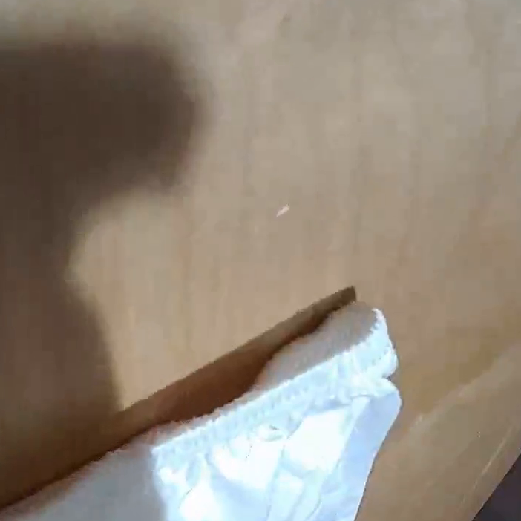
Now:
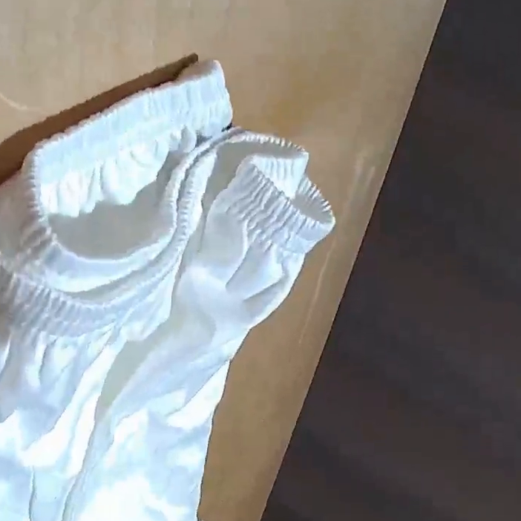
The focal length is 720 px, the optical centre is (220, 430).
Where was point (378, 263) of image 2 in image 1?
out of view
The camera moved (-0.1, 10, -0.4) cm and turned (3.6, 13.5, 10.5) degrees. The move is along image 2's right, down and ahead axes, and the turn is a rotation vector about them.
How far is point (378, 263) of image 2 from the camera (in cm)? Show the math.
In image 1: out of view, so can't triangulate
Depth ≈ 100.0 cm
